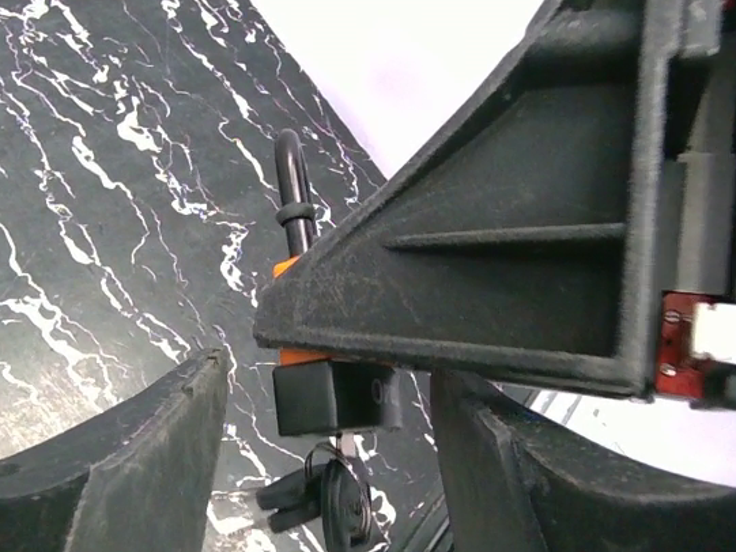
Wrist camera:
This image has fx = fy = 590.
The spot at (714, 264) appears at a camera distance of 0.105 metres.
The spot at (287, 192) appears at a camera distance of 0.150 metres.
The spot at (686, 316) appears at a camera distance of 0.108 metres.
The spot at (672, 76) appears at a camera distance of 0.099 metres.
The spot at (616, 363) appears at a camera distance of 0.088 metres.
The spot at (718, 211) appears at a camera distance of 0.107 metres.
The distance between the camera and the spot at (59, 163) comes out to 0.455 metres.
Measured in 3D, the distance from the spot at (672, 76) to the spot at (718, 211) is 0.026 metres.
